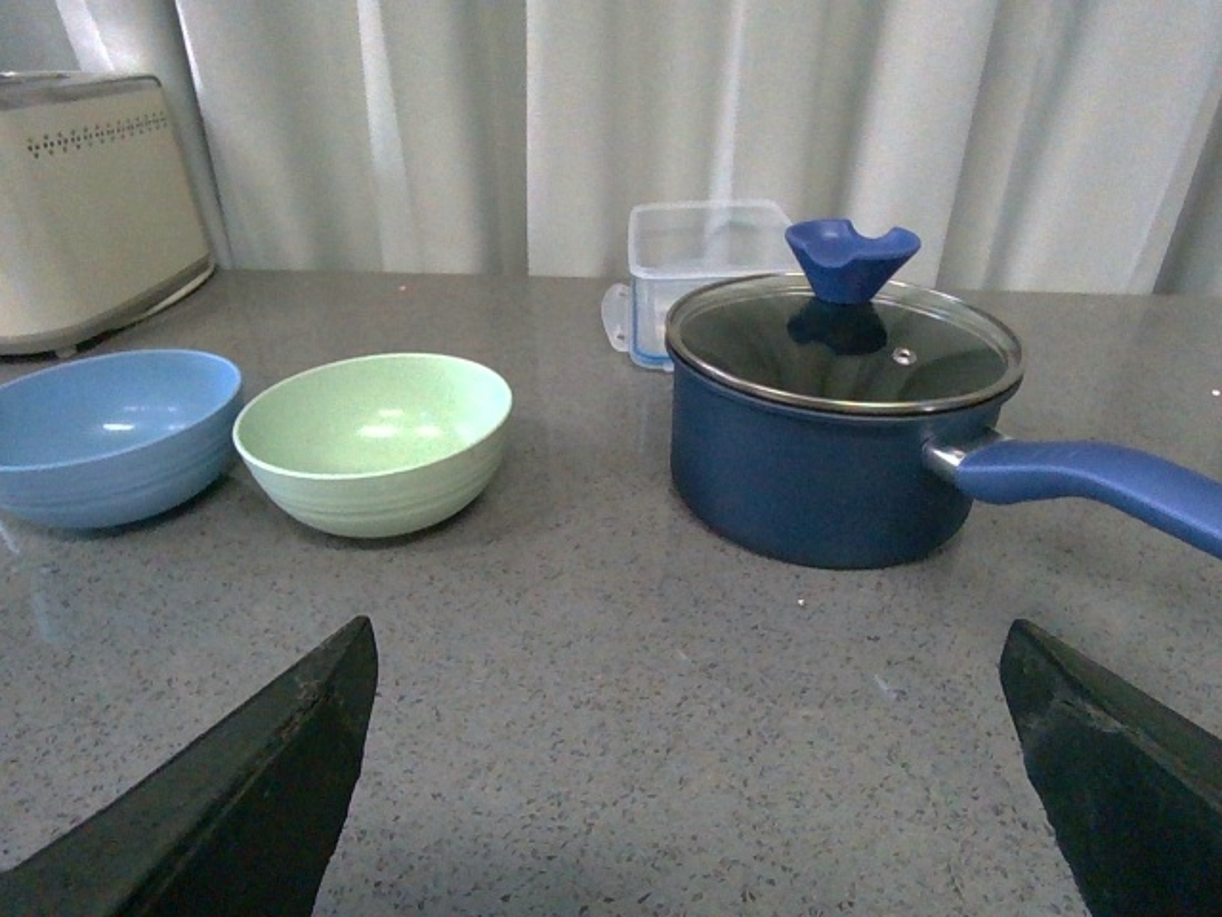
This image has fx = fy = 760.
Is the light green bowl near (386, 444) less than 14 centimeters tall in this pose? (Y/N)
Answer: Y
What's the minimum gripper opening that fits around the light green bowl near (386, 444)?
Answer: about 12.4 centimeters
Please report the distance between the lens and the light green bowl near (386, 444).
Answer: about 43.6 centimeters
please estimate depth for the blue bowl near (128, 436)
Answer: about 44.8 centimeters
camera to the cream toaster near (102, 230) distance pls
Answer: about 59.7 centimeters
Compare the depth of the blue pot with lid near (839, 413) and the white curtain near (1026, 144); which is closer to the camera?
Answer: the blue pot with lid
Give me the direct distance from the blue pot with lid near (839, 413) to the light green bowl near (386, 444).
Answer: about 25.5 centimeters
